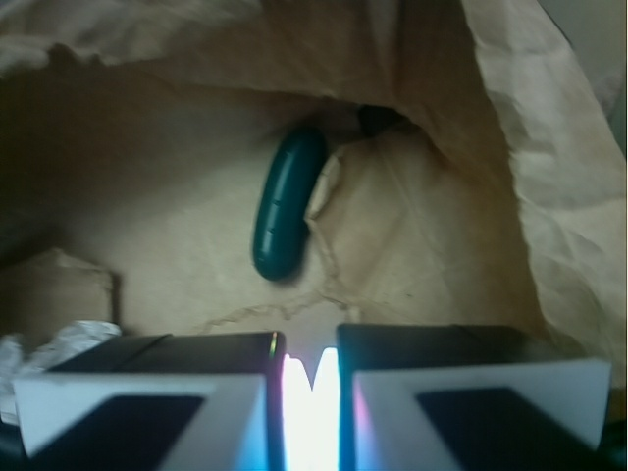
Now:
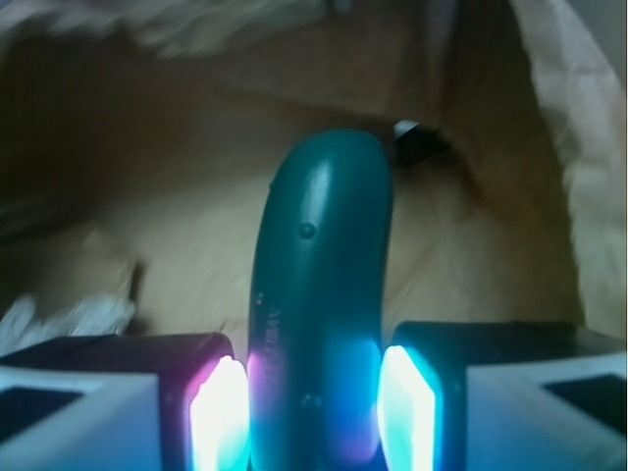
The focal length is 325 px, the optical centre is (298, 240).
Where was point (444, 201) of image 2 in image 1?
[410, 170]
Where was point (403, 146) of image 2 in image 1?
[364, 117]
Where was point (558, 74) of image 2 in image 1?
[504, 57]
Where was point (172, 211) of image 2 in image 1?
[141, 215]
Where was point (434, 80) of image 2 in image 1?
[383, 61]
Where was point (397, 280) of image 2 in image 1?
[373, 253]
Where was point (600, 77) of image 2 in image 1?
[549, 55]
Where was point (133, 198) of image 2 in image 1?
[100, 208]
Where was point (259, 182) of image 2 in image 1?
[225, 173]
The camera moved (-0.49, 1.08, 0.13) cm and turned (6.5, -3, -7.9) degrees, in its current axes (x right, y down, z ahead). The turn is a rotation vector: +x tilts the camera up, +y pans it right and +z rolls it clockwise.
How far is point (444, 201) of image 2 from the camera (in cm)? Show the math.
Same point in image 1: (410, 170)
Lens distortion: small
Without the rotation = (410, 170) rotated by (-6.5, 3, 7.9) degrees = (434, 224)
Parallax in y = 224 − 201 = 23 px
Pixels from centre = 224 − 240 = -16 px
Depth = (focal length × move down − pixels from centre × move ahead) ÷ parallax = (325 × 1.08 − (-16) × 0.13) ÷ 23 = (351 − (-2.08)) ÷ 23 = 353.08 ÷ 23 = 15.4 cm
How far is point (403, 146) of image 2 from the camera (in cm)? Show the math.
Same point in image 1: (364, 117)
Lens distortion: small
Without the rotation = (364, 117) rotated by (-6.5, 3, 7.9) degrees = (393, 167)
Parallax in y = 167 − 146 = 21 px
Pixels from centre = 167 − 240 = -73 px
Depth = (focal length × move down − pixels from centre × move ahead) ÷ parallax = (325 × 1.08 − (-73) × 0.13) ÷ 21 = (351 − (-9.49)) ÷ 21 = 360.49 ÷ 21 = 17.2 cm
